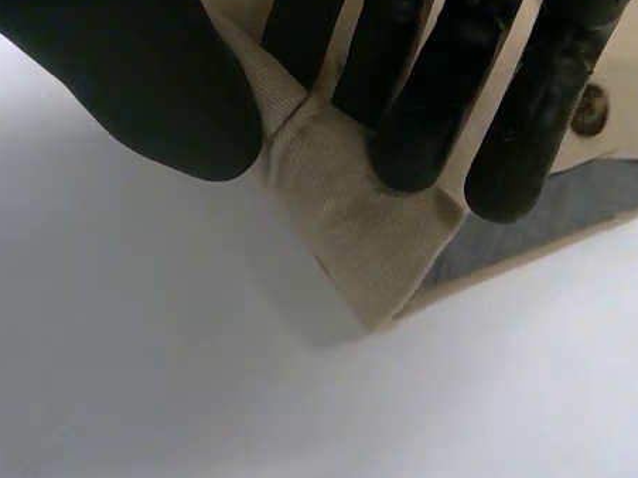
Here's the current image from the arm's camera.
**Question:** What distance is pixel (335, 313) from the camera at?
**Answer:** 0.182 meters.

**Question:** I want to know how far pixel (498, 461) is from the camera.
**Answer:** 0.188 meters.

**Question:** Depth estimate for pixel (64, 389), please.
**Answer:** 0.165 meters.

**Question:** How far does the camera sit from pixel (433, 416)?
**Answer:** 0.184 meters.

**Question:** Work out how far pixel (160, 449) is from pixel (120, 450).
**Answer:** 0.011 meters.

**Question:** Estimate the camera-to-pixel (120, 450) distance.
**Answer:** 0.165 meters.

